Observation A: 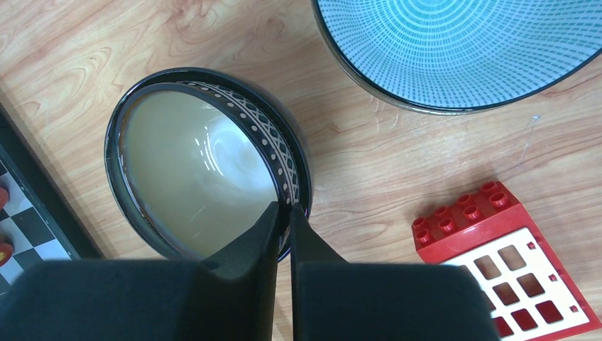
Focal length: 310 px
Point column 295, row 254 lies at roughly 8.4 centimetres from the camera.
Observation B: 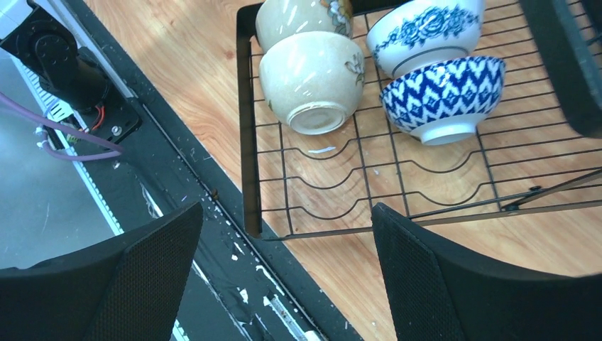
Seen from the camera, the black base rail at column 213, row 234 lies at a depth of 37.8 centimetres.
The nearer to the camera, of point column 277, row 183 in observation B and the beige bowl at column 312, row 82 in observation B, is the beige bowl at column 312, row 82 in observation B.
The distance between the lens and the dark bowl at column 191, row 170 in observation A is 18.3 centimetres.
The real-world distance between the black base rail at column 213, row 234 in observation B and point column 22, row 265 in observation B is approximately 27.7 centimetres.
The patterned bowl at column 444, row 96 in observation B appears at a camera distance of 25.9 centimetres.
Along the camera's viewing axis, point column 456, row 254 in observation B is 8.3 centimetres out.
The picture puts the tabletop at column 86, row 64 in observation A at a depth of 23.6 centimetres.
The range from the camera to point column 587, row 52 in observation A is 10.4 centimetres.
